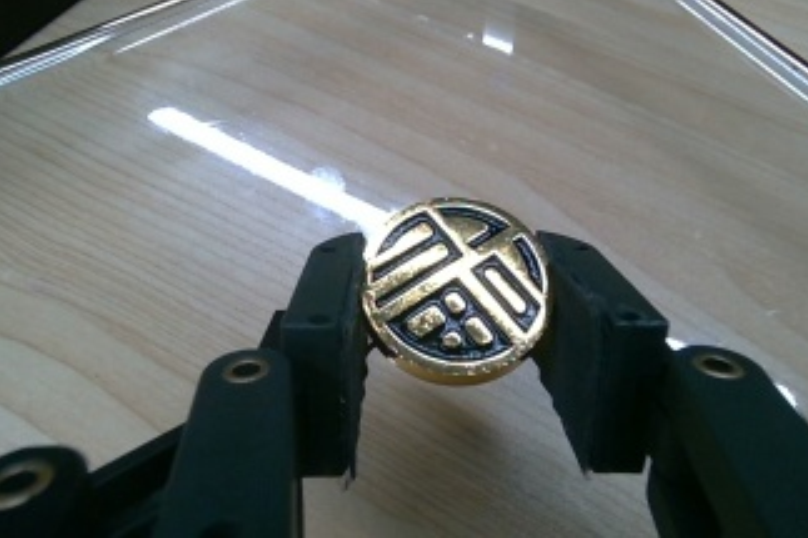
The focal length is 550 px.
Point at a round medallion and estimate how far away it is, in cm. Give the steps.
Pixel: (454, 291)
Opposite edges: (363, 290), (546, 290)
Size in pixels = 546 - 363 = 183 px
Physical size ≈ 2.7 cm
Distance from the camera = focal length · physical size / size in pixels = 550 · 2.7 / 183 = 8.1 cm
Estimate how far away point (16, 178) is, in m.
0.157
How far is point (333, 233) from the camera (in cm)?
15.3
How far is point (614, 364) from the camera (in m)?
0.070
